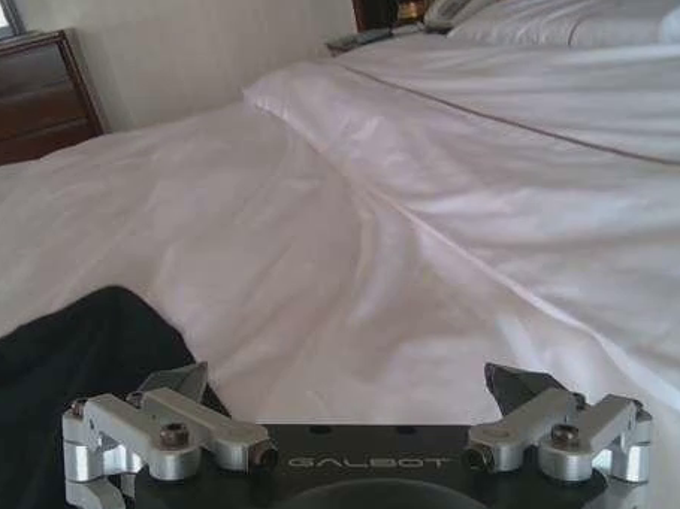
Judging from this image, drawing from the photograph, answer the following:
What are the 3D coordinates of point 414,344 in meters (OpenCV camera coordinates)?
(0.052, 0.063, 0.413)

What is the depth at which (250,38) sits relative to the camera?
3.309m

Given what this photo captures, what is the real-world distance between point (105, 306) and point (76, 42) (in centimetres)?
302.0

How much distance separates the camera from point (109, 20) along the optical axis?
304.0 centimetres

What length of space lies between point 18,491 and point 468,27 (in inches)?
59.48

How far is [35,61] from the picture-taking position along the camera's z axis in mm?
2603

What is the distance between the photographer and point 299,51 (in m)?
3.409

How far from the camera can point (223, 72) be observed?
10.928 ft

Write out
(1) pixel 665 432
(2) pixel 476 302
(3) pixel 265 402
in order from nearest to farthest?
(1) pixel 665 432 → (3) pixel 265 402 → (2) pixel 476 302

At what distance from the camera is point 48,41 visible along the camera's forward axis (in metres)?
2.588

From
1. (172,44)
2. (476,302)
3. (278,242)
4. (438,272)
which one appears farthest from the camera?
(172,44)

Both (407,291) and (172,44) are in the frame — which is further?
(172,44)

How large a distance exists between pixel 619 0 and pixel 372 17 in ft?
7.549

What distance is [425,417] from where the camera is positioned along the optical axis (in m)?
0.355

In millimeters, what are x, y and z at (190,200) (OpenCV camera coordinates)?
(-208, -75, 805)

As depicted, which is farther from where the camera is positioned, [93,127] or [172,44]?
[172,44]

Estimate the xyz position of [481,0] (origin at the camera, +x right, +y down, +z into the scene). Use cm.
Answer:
(47.6, -85.3, 194.7)

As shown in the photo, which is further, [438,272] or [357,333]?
[438,272]

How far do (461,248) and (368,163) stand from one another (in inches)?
11.28

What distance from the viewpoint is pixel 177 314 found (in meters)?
0.550

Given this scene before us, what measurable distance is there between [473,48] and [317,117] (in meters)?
0.344

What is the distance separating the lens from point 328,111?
38.72 inches

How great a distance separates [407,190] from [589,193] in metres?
0.215
